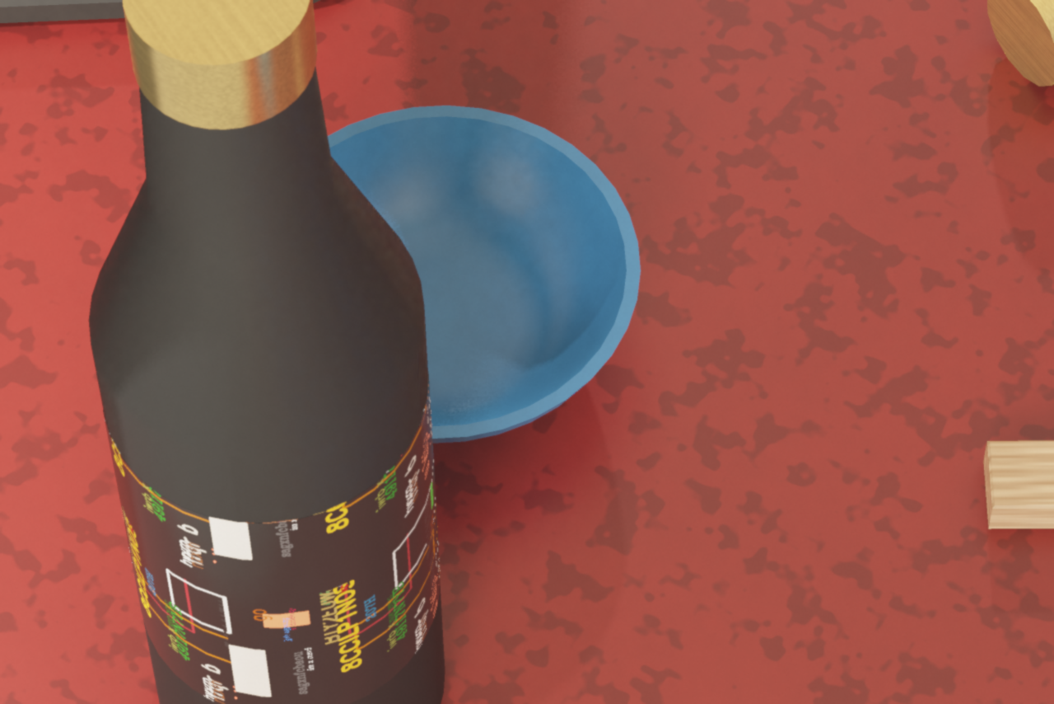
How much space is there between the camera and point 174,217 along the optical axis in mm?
641

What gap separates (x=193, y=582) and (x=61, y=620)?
103mm

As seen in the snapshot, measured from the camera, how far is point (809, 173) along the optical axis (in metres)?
0.87

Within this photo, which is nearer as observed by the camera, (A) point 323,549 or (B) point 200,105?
(B) point 200,105

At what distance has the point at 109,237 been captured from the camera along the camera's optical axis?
0.86 metres

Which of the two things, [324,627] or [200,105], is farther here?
[324,627]

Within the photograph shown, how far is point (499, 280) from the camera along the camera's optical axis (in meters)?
0.85

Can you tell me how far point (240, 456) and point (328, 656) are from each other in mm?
77

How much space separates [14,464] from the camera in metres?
0.83

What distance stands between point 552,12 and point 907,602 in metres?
0.17

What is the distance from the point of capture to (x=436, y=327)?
0.85m

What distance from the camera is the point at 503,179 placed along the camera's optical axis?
0.85m

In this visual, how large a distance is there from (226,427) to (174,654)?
97 mm

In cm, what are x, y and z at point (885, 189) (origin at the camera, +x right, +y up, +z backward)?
(8.1, 3.7, -87.0)

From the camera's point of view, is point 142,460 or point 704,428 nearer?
point 142,460

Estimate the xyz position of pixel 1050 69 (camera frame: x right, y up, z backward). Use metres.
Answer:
(0.119, 0.064, -0.873)

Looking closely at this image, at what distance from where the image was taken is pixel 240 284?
649 mm
